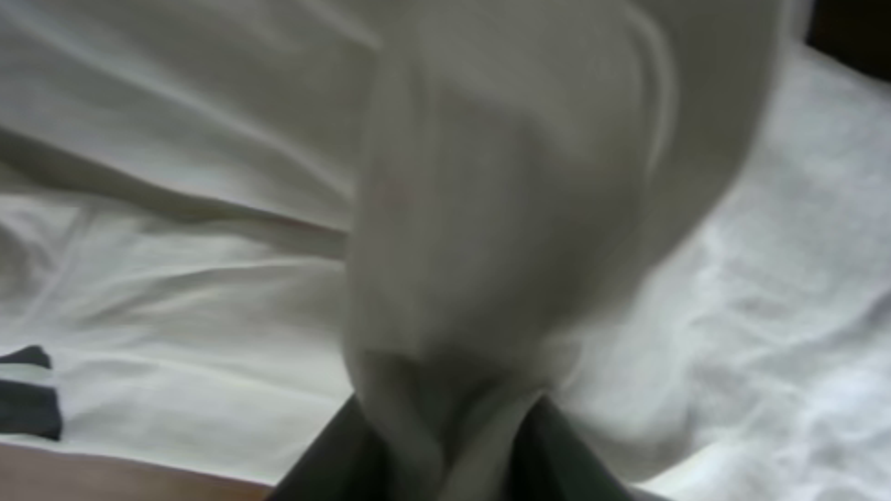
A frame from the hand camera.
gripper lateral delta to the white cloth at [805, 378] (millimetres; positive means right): 90
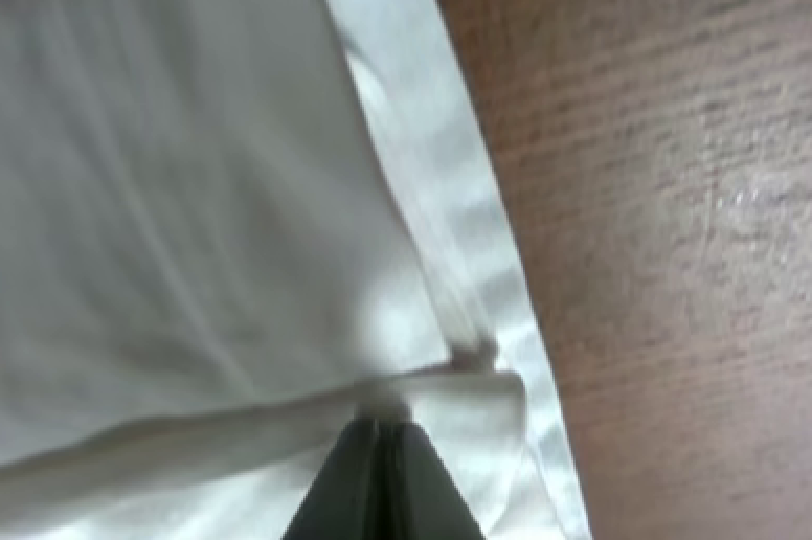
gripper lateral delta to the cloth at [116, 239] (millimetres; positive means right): -36
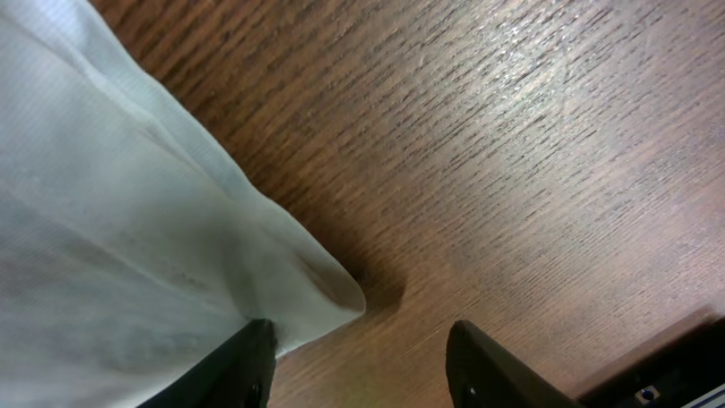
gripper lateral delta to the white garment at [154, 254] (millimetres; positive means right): -43
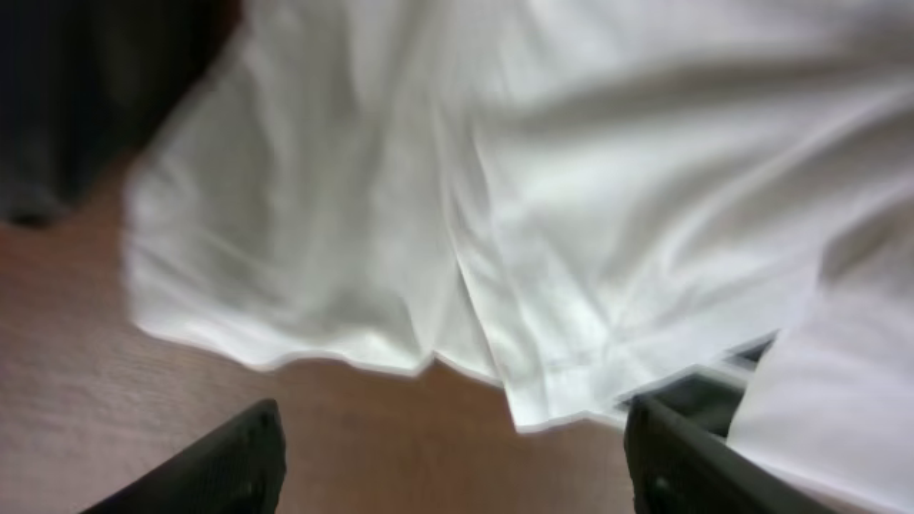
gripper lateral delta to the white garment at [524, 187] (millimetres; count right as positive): 23
